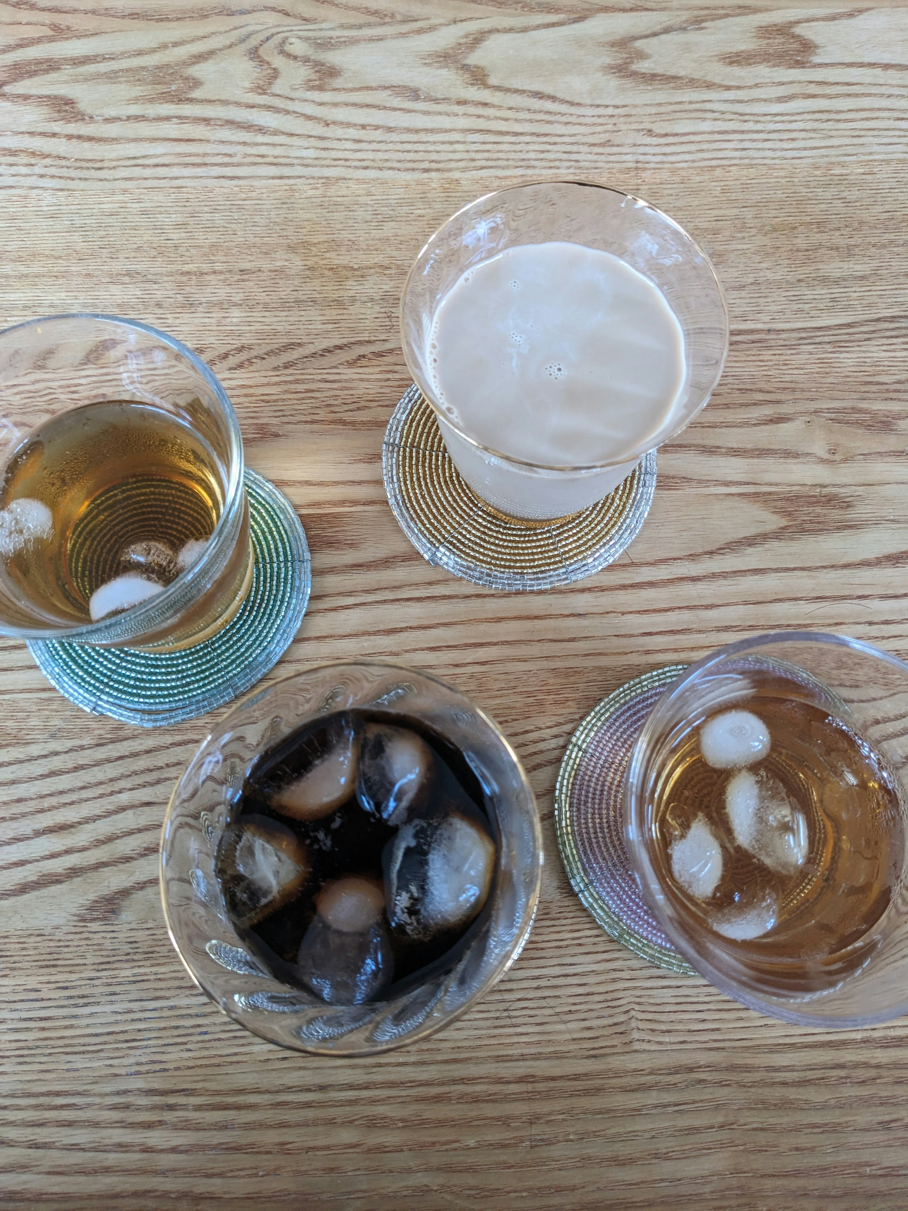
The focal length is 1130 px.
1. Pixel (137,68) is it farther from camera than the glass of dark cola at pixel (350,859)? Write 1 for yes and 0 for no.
1
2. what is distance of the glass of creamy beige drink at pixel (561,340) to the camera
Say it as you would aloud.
Twelve inches
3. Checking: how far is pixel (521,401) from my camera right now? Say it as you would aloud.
Twelve inches
